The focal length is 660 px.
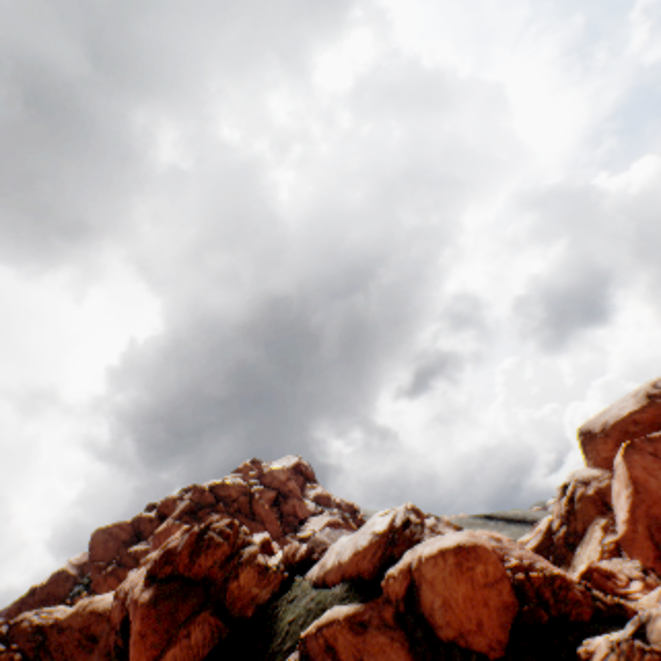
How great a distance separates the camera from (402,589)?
1382 inches

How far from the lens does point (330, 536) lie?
161 feet

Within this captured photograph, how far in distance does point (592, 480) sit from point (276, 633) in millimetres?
43062

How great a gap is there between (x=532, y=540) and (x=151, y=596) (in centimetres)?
4960

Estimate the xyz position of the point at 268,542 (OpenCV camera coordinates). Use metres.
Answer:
(-6.38, 20.07, 65.35)

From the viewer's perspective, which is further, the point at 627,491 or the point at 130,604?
the point at 627,491

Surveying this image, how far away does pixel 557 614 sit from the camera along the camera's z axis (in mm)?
32179

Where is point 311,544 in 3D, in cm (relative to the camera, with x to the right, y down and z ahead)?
(-166, 1510, 4895)

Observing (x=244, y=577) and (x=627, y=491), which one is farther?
(x=627, y=491)

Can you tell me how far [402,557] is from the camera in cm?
3830

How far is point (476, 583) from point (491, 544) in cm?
568

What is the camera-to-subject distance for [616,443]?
73708 millimetres

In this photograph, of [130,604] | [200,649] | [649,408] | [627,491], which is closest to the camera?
[200,649]

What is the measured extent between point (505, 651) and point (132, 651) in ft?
96.8

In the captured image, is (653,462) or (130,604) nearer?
(130,604)

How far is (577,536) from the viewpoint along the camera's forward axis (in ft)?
237

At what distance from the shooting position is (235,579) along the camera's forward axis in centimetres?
4746

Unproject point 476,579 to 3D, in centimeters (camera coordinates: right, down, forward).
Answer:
(663, 1147, 3268)

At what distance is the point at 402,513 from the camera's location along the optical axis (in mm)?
41105

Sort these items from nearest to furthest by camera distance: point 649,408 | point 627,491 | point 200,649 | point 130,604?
point 200,649 → point 130,604 → point 627,491 → point 649,408

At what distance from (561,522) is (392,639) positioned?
46.0m

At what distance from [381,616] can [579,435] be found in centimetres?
4964

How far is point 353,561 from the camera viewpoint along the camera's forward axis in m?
39.5
